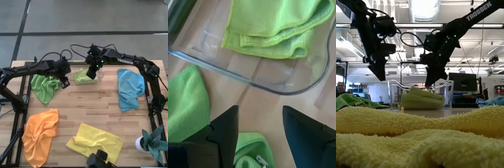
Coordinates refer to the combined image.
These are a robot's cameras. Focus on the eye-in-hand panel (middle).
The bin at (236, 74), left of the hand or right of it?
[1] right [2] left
[2] left

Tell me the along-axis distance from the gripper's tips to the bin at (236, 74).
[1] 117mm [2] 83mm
[1] 117mm

